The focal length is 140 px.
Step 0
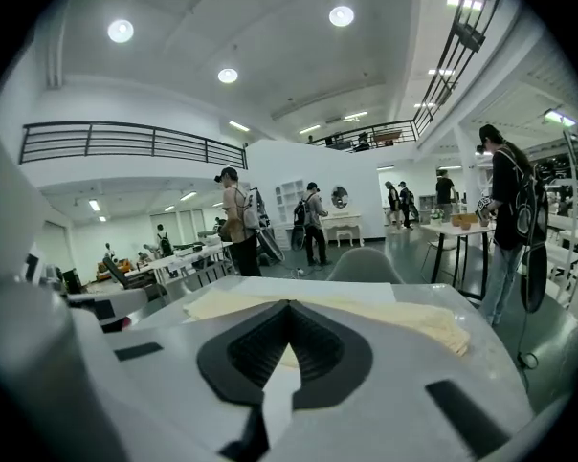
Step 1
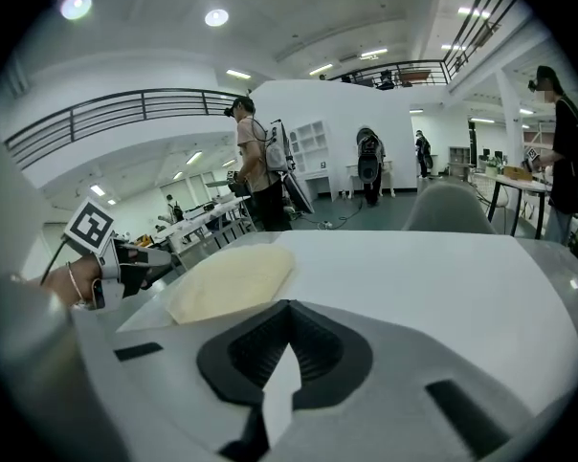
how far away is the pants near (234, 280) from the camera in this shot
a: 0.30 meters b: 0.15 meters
a

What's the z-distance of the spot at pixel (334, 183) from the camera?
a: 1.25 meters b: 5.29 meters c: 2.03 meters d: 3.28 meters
d

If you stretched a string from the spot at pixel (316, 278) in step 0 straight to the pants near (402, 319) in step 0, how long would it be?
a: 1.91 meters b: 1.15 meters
a

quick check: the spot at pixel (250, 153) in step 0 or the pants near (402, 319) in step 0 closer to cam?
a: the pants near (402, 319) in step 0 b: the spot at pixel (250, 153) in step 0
a

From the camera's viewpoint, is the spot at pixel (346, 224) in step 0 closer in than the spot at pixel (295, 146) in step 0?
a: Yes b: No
a

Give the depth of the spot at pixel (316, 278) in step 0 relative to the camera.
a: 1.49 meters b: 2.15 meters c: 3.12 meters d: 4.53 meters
b

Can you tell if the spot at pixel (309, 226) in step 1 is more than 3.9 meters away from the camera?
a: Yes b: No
b

